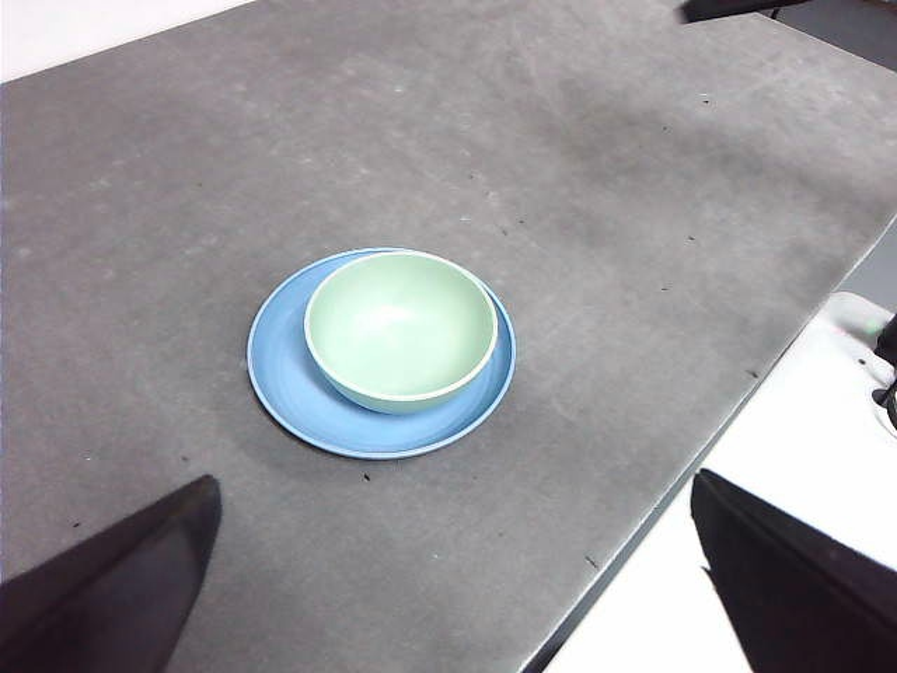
> Would moving the gripper 0.2 meters in its pointing direction leave it still before the green bowl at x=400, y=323? (yes/no)
Yes.
> Can you tell me the distance from the gripper's fingers to the blue plate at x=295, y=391? A rough figure will do.
0.37 meters.
> lateral delta fingertips to the green bowl
A rough figure will do.
0.05 meters left.
